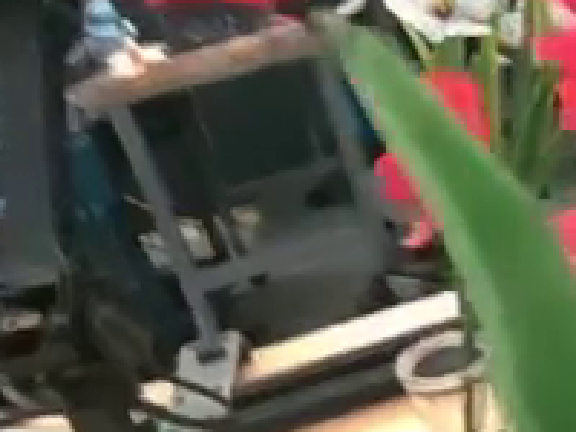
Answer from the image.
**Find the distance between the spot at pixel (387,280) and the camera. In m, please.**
2.02 m.

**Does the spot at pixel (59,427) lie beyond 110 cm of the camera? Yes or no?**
No.

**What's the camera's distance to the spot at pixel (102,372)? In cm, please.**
69 cm.

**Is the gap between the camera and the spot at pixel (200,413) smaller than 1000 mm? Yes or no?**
Yes.

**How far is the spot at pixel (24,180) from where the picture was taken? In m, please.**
0.69 m.

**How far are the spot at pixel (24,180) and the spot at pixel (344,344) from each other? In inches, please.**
11 in.

